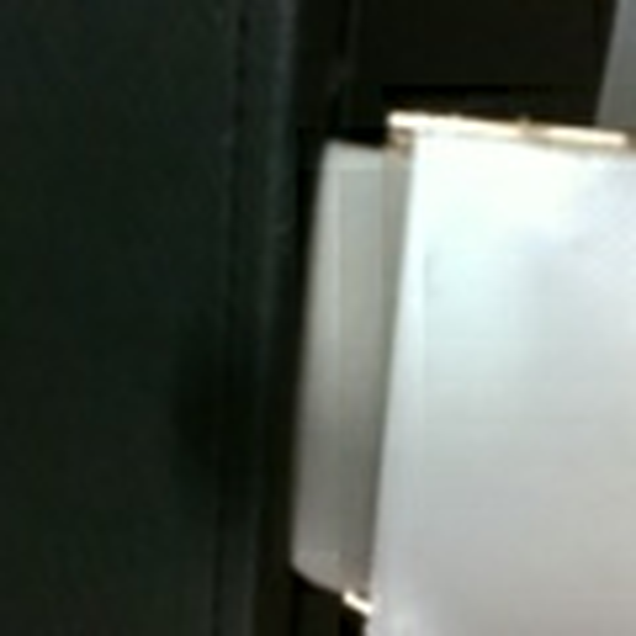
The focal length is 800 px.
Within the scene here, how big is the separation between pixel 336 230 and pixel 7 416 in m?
0.067

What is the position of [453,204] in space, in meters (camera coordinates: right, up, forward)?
(0.008, 0.010, 0.056)

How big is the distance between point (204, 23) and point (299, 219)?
0.018m

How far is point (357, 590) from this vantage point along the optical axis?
0.253 feet

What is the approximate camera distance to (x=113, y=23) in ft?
0.254

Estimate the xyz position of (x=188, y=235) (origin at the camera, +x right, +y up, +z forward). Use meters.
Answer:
(-0.015, 0.010, 0.076)

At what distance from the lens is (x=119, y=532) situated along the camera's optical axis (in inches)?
3.83

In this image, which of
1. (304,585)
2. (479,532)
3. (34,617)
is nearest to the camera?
(479,532)

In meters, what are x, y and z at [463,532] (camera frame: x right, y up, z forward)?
(0.009, -0.015, 0.062)

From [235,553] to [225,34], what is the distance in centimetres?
4.9

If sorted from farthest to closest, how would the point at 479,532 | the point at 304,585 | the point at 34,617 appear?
the point at 34,617 > the point at 304,585 > the point at 479,532

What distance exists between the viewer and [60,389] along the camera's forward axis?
101 millimetres

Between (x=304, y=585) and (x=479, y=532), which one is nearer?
(x=479, y=532)

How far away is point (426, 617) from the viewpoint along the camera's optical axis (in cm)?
6.6

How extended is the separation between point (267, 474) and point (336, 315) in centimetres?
1.8

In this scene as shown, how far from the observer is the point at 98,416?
0.095 meters

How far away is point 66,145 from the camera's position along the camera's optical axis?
0.089 metres

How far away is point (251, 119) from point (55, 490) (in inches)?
2.49

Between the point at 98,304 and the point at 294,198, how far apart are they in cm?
3.4

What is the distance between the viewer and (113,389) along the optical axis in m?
0.091

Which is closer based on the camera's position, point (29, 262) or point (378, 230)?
point (378, 230)

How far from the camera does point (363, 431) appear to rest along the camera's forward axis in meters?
0.071
